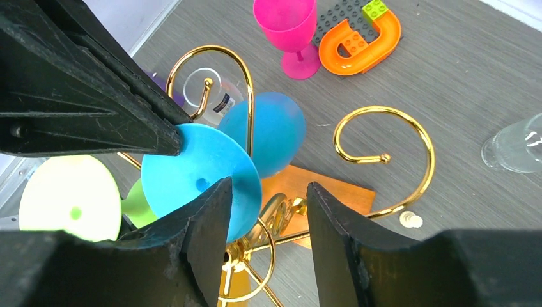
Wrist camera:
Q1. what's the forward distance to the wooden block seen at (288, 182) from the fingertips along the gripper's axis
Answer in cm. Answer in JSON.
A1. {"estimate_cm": 18.2}

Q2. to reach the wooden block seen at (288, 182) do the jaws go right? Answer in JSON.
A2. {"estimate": true}

